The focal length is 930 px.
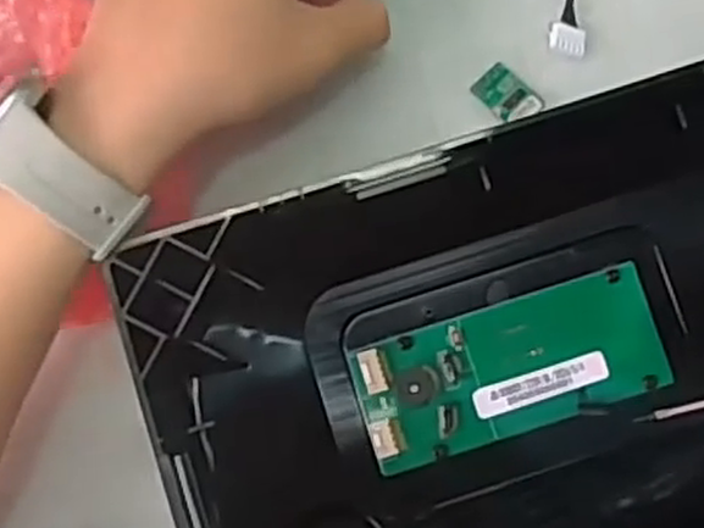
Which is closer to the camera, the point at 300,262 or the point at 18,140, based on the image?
the point at 18,140

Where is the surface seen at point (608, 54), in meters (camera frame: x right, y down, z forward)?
(0.100, -0.082, 0.358)

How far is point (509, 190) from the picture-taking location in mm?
350

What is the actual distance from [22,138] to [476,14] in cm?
18.8

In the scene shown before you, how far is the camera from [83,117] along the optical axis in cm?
27.3

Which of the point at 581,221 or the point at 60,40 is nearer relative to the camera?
the point at 60,40

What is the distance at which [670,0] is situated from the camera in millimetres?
364

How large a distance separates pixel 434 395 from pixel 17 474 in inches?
6.06

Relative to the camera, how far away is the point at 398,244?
1.151ft

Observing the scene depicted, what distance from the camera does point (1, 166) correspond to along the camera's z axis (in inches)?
10.30

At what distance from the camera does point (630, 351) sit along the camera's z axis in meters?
0.334

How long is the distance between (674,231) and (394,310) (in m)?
0.110

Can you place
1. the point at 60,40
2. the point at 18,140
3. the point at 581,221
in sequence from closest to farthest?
the point at 18,140
the point at 60,40
the point at 581,221

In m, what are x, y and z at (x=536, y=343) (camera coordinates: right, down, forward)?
(0.067, 0.029, 0.335)

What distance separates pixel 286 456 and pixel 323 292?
0.061 metres

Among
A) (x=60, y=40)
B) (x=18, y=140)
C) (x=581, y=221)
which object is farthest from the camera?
(x=581, y=221)

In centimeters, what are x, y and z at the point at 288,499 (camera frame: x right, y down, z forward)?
(-2.2, 8.3, 33.3)

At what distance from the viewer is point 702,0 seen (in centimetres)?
36.5

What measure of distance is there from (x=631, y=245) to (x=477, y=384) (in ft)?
0.261

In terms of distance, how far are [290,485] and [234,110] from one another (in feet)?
0.442

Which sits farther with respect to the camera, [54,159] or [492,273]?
[492,273]

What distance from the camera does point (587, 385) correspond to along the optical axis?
0.333 meters

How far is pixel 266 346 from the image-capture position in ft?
1.108
